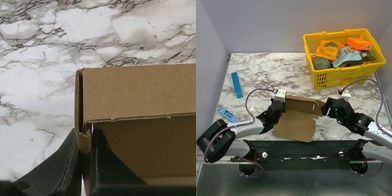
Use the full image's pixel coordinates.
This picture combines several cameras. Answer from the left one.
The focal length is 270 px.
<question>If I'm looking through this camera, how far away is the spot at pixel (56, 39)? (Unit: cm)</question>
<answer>27.0 centimetres.</answer>
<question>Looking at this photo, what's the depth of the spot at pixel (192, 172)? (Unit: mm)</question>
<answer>191 millimetres.</answer>
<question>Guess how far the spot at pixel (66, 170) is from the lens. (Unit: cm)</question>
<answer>8.8 centimetres.</answer>
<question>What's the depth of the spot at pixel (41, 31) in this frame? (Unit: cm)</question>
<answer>27.4 centimetres.</answer>
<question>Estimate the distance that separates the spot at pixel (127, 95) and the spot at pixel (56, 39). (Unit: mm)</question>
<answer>176 millimetres.</answer>
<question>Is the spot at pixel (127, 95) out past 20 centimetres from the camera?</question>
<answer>No.</answer>
